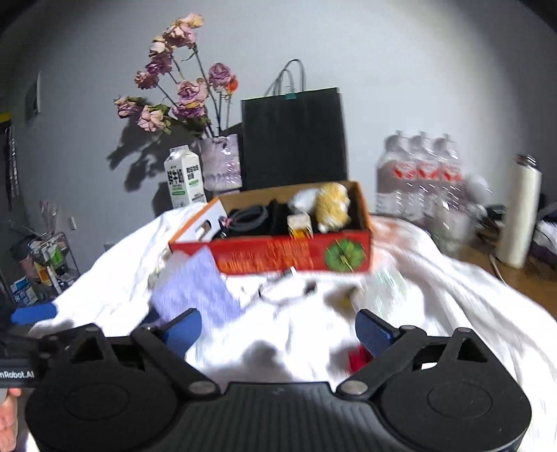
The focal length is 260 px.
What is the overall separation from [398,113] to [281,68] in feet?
1.094

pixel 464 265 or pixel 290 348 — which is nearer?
pixel 290 348

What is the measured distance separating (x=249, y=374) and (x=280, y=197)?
1.369 feet

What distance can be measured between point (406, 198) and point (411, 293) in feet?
1.373

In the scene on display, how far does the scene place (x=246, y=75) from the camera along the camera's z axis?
0.617 m

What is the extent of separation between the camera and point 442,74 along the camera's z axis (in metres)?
0.447

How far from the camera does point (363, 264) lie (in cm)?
36.2

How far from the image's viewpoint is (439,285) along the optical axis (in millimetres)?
270

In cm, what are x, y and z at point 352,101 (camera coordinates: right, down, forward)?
(18.6, -38.4, 57.0)

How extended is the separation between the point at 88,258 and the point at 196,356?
5.174 feet

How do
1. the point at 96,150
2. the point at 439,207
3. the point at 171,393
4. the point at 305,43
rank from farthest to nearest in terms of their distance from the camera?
the point at 96,150 > the point at 305,43 > the point at 439,207 > the point at 171,393

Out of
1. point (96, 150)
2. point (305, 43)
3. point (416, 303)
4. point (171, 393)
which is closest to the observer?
point (171, 393)

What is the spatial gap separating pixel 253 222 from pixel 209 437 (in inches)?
19.36

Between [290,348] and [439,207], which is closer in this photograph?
[290,348]

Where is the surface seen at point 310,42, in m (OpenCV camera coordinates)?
(0.079, -0.552, 0.522)

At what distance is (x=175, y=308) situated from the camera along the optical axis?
0.258 meters

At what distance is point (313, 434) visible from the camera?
1.65 inches

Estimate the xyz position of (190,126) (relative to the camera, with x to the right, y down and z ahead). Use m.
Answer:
(-0.242, -0.336, 0.617)

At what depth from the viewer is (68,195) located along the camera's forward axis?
1.168 meters

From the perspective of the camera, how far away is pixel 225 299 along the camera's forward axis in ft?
0.978

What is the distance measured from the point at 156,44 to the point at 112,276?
0.557 meters

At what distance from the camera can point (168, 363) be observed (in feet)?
0.212

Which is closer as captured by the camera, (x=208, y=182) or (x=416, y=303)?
(x=416, y=303)
